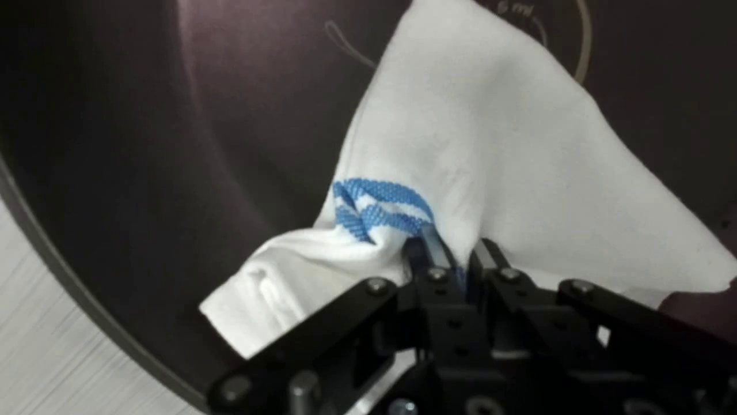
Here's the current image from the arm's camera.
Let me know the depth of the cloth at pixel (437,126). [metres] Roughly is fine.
Estimated at 0.16 metres.

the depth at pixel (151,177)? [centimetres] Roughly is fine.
16 centimetres, roughly.

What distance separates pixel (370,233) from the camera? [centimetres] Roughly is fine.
That's 16 centimetres.

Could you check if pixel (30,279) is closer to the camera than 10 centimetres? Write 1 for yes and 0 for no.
0

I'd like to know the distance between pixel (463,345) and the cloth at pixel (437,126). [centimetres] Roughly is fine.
That's roughly 9 centimetres.

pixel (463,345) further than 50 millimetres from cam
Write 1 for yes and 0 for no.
1

